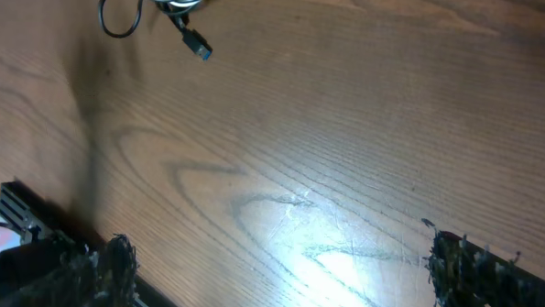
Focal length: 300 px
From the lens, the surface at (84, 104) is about 17.1 in away.
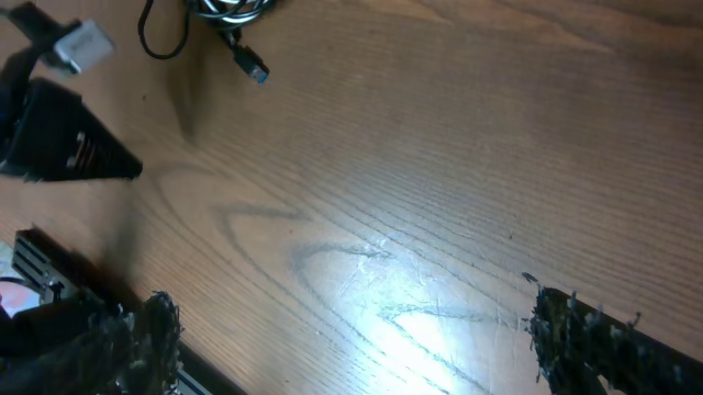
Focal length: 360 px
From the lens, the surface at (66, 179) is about 10.0 in away.
